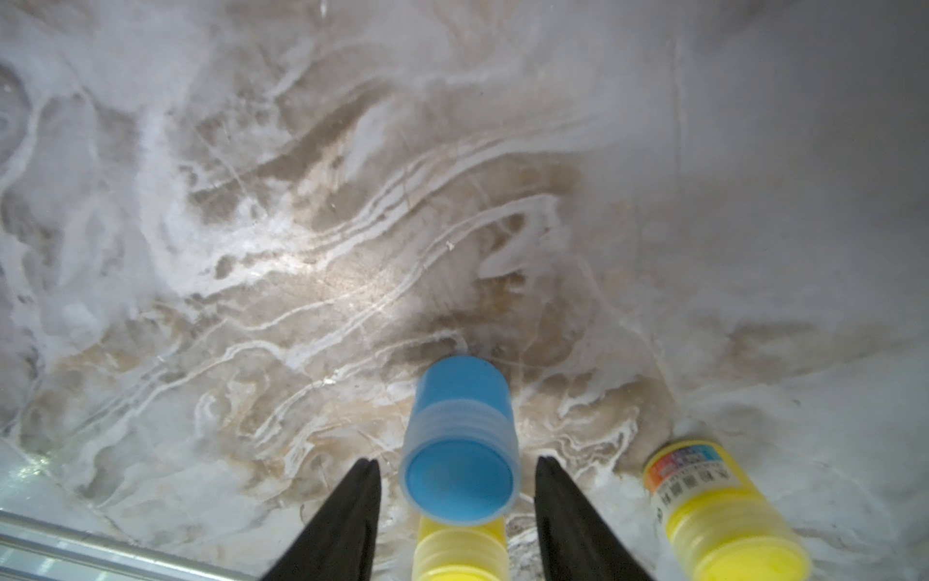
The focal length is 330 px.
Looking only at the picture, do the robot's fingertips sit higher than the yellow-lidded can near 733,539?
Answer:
Yes
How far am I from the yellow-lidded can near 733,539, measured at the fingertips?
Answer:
Around 8.3 cm
